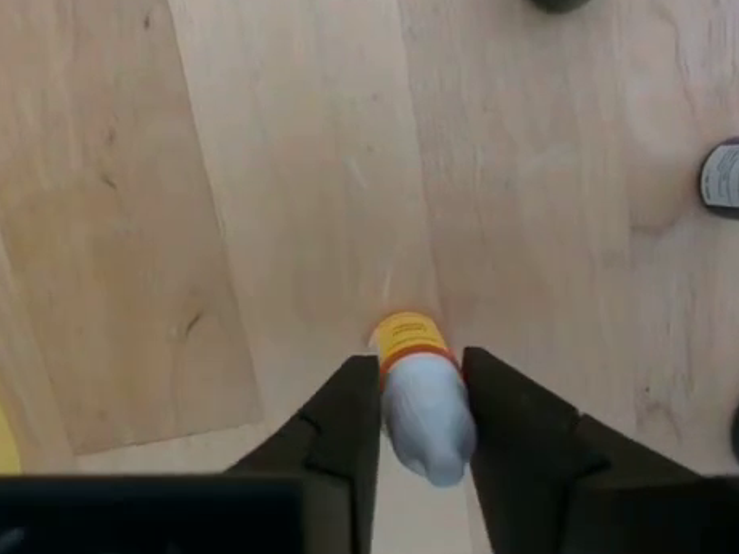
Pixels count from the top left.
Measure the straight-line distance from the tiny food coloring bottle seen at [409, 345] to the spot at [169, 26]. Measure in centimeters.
About 8.0 centimeters
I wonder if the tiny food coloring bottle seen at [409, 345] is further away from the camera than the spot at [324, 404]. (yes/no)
Yes
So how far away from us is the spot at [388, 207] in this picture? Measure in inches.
About 4.5 inches
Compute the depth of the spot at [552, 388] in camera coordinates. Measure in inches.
About 5.0 inches
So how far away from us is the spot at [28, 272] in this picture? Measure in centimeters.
About 11.3 centimeters
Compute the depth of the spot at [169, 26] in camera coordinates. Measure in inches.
About 4.1 inches
